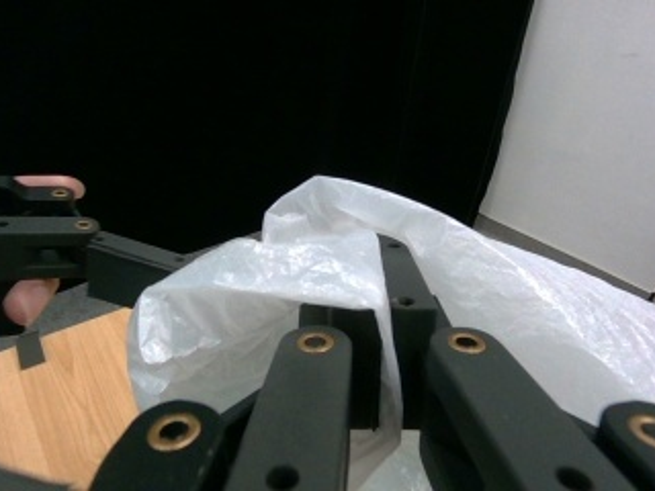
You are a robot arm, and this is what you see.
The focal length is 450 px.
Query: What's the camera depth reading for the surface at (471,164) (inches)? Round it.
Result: 62
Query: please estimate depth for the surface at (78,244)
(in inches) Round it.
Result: 6
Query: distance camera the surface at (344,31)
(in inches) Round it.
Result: 55
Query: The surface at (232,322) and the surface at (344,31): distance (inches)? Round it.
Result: 59
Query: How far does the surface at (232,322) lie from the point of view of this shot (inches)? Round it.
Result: 4
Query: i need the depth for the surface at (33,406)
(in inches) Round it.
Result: 15
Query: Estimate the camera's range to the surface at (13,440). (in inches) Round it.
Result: 14
